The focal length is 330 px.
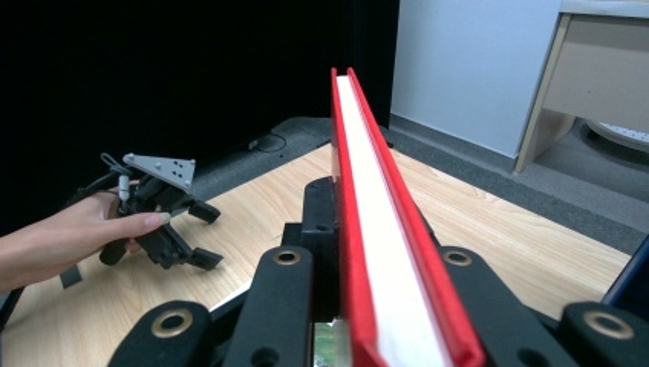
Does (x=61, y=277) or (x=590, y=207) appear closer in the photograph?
(x=61, y=277)

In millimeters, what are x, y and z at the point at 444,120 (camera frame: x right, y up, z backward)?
(625, 330, -1698)

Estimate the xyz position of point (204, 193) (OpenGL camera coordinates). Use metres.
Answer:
(-0.565, -0.044, -1.582)

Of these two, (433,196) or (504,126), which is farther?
(504,126)

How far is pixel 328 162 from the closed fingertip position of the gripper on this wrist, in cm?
49.2

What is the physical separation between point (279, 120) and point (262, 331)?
1.80m

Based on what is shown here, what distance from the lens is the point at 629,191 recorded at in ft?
4.41

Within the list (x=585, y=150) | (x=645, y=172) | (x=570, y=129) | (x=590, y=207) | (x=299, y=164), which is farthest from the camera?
(x=570, y=129)

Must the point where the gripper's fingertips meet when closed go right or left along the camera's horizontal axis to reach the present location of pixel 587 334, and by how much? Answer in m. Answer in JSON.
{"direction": "right", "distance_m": 0.033}

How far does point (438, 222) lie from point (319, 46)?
1.40m

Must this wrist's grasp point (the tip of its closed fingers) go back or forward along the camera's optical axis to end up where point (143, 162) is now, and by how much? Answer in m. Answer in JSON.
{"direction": "forward", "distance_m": 0.230}

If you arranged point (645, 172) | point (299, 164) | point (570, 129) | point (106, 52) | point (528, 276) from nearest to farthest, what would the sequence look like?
point (528, 276) → point (299, 164) → point (106, 52) → point (645, 172) → point (570, 129)

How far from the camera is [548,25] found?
1183 mm

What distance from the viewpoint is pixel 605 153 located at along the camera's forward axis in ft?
5.17

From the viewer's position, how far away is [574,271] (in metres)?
0.38

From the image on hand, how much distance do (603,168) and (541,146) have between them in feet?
0.89

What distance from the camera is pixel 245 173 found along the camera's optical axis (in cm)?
169.8

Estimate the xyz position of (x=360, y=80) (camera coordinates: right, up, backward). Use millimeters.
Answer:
(178, 492, -1567)

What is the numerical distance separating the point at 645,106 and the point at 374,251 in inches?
59.46

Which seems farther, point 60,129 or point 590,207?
point 590,207

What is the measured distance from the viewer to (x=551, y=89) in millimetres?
1287

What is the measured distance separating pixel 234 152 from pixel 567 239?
168.6 centimetres

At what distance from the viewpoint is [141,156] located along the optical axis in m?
0.34

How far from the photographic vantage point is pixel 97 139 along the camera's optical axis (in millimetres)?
1214

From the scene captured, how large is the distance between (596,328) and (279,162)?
1.73 meters

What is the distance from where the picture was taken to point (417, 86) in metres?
1.74

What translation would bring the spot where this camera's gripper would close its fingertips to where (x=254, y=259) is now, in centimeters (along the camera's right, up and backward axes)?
(-9.6, -8.8, -31.5)
